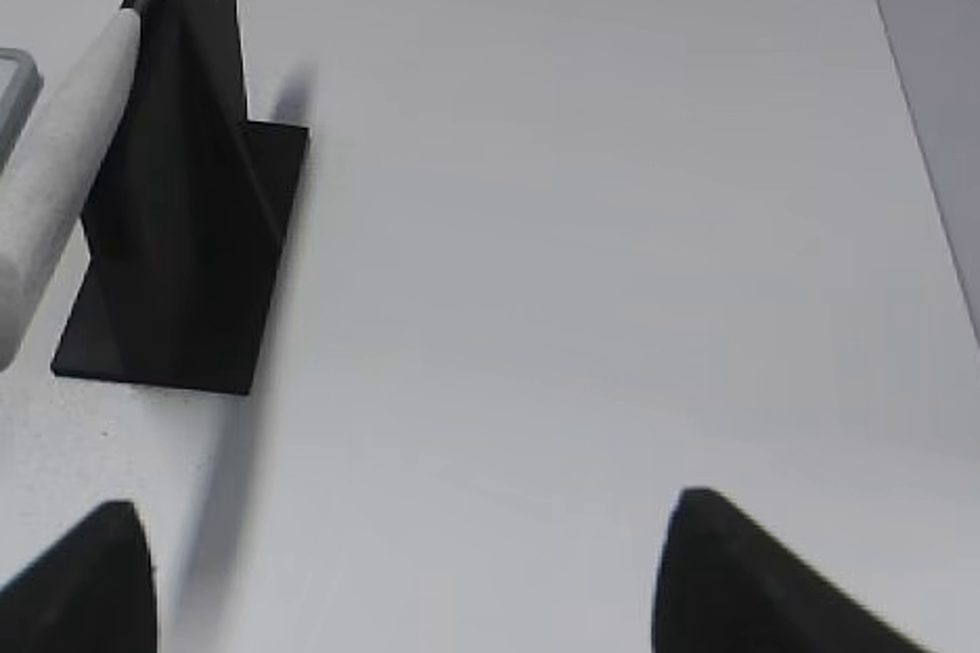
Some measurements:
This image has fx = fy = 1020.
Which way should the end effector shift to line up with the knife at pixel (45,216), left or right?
left
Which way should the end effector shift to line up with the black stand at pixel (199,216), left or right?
left
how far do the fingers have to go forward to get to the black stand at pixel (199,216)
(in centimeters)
roughly 30.1 centimeters
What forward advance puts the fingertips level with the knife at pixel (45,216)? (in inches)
roughly 6.3 inches
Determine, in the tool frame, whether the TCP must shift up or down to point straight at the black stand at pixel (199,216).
down
